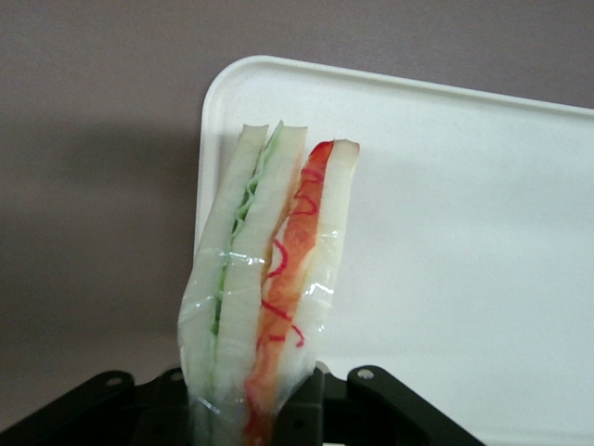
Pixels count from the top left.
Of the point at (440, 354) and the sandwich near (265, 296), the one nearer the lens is the sandwich near (265, 296).
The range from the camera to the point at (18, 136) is 21 centimeters.
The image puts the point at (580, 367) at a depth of 28 centimeters.
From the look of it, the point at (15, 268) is 23 centimeters from the camera.
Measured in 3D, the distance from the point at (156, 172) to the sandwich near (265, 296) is 15 centimeters.
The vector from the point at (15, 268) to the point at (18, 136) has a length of 9 centimeters.
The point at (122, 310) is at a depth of 25 centimeters.
